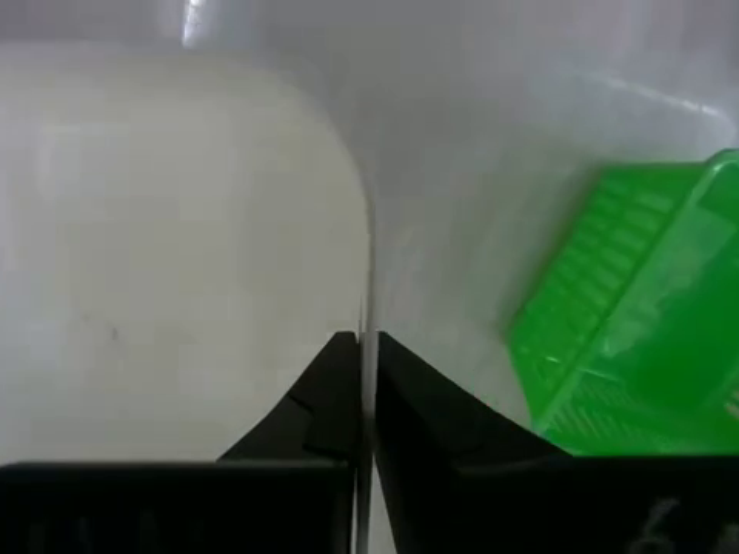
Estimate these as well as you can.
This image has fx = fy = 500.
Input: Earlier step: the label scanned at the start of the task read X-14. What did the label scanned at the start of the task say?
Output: The label read X-14.
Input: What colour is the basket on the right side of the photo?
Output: The basket is bright green.
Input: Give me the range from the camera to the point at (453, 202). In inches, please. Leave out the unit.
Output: 8.2
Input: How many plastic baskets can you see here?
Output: Just one.
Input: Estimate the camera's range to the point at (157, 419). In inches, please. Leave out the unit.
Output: 8.8
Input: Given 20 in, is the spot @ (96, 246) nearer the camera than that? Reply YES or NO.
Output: YES
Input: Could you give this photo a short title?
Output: Gripper Above a Pale Board and Basket
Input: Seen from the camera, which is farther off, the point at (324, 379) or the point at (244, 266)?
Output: point at (244, 266)
